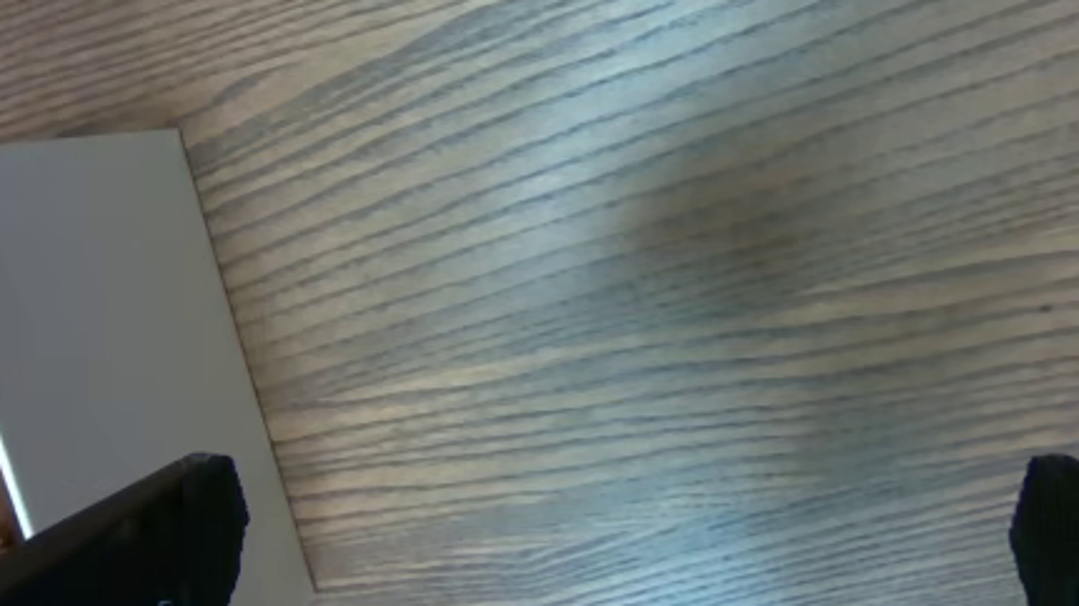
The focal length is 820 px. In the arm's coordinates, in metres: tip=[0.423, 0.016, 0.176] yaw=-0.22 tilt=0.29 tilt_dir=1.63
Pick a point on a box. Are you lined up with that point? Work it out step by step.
Box: at (53, 224)
Where the gripper would land: (662, 229)
Gap right in the picture ≈ -0.169 m
Gap up in the picture ≈ 0.008 m
Picture right, in the arm's axes = (cos(yaw), sin(yaw)) = (cos(-0.22), sin(-0.22)) = (0.976, -0.218)
Picture up, in the arm's axes = (-sin(yaw), cos(yaw)) = (0.218, 0.976)
Move = gap right * picture right + gap up * picture up = -0.169 * (0.976, -0.218) + 0.008 * (0.218, 0.976) = (-0.163, 0.045) m
Target = tip + move = (0.423, 0.016) + (-0.163, 0.045) = (0.260, 0.061) m
Length of the move = sqrt((-0.163)^2 + 0.045^2) = 0.169 m
Lined up (within 0.02 m)? 0.169 >= 0.02, so no
